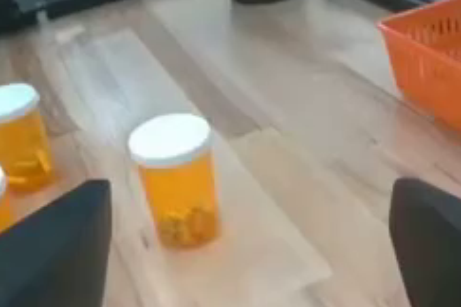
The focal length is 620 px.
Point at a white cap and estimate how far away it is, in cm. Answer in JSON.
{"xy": [167, 141], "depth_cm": 33.3}
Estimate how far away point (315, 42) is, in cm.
56.2
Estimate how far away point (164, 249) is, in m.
0.36
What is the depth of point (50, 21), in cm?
73.5
